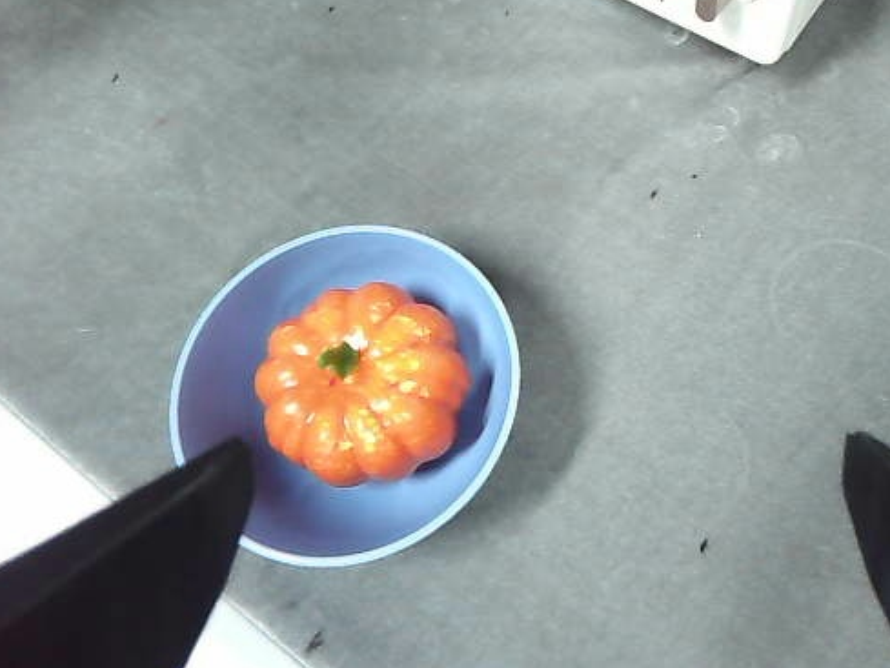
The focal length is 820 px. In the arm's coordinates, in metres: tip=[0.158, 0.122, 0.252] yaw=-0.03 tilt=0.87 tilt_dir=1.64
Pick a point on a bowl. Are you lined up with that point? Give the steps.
Bowl: pixel (481, 308)
Going straight down, the gripper lands at: (610, 613)
Error right in the image ≈ -0.049 m
Error up in the image ≈ 0.114 m
Image right, in the arm's axes = (cos(yaw), sin(yaw)) = (cos(-0.03), sin(-0.03)) = (1.000, -0.030)
Image up, in the arm's axes = (-sin(yaw), cos(yaw)) = (0.030, 1.000)
Move = error right · image right + error up · image up = -0.049 · (1.000, -0.030) + 0.114 · (0.030, 1.000) = (-0.046, 0.115) m
Target = tip + move = (0.158, 0.122) + (-0.046, 0.115) = (0.112, 0.237) m
Distance to move = √((-0.046)² + 0.115²) = 0.124 m
Lined up (within 0.02 m)? 0.124 ≥ 0.02, so no
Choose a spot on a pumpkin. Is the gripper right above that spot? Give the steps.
Pumpkin: pixel (364, 383)
Going straight down, the gripper lands at: (610, 613)
Error right in the image ≈ -0.089 m
Error up in the image ≈ 0.075 m
Image right, in the arm's axes = (cos(yaw), sin(yaw)) = (cos(-0.03), sin(-0.03)) = (1.000, -0.030)
Image up, in the arm's axes = (-sin(yaw), cos(yaw)) = (0.030, 1.000)
Move = error right · image right + error up · image up = -0.089 · (1.000, -0.030) + 0.075 · (0.030, 1.000) = (-0.087, 0.078) m
Target = tip + move = (0.158, 0.122) + (-0.087, 0.078) = (0.071, 0.200) m
Distance to move = √((-0.087)² + 0.078²) = 0.117 m
Lined up (within 0.02 m)? 0.117 ≥ 0.02, so no
